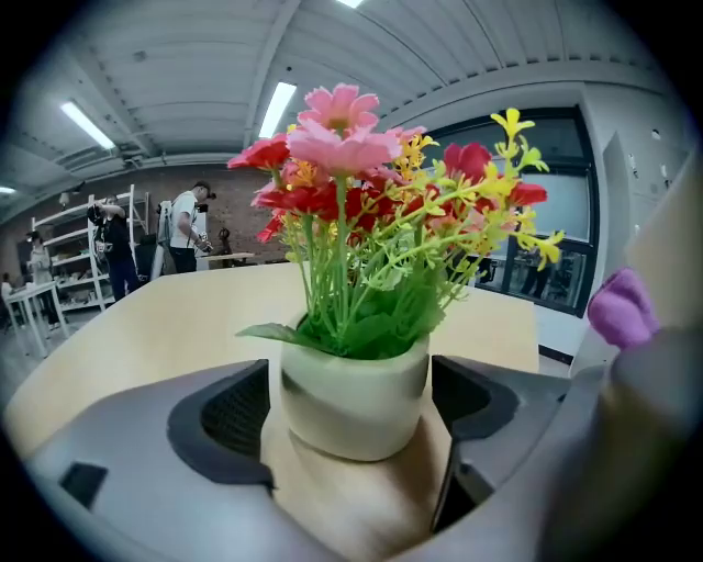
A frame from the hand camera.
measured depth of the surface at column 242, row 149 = 2.497 m
